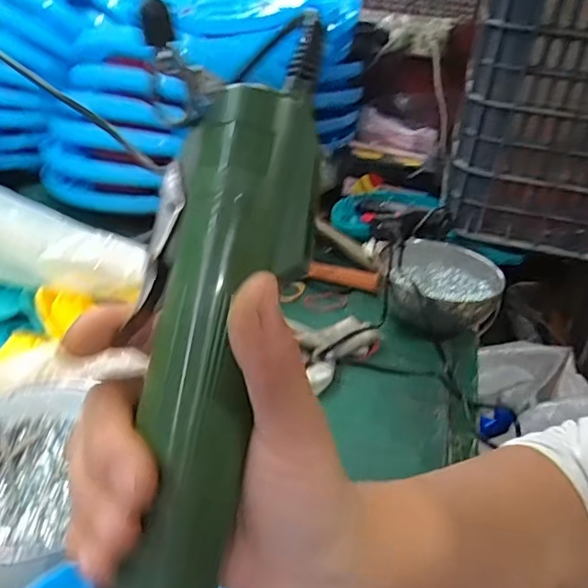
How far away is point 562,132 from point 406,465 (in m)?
0.413

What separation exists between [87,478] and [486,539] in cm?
17.5

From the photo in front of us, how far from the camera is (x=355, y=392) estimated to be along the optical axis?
553mm

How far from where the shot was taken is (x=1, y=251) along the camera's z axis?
0.479 m

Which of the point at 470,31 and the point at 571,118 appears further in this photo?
the point at 470,31

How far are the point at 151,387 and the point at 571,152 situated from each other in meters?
0.602

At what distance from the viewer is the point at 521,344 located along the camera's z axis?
2.712 feet

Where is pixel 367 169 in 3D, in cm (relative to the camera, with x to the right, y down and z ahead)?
(11.4, -19.1, 85.4)

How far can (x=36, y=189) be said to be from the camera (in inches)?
30.38

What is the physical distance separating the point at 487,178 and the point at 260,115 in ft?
1.843

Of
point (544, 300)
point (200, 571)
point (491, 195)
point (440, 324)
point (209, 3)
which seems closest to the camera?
point (200, 571)

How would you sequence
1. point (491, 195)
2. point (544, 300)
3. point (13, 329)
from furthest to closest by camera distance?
point (544, 300) → point (491, 195) → point (13, 329)

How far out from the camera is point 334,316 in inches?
25.56

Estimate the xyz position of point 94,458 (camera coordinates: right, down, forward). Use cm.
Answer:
(-6.4, 5.3, 17.8)

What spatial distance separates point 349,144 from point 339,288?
296 millimetres

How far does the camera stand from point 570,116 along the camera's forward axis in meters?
0.610

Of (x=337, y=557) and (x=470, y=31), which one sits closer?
(x=337, y=557)

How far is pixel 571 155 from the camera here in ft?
2.087

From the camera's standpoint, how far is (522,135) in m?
0.645

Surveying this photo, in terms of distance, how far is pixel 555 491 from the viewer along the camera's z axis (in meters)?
0.291

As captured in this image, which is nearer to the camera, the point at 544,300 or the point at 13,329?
the point at 13,329

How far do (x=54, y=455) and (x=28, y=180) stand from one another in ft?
1.638

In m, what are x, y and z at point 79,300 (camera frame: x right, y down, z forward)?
(-0.191, 0.006, 0.495)
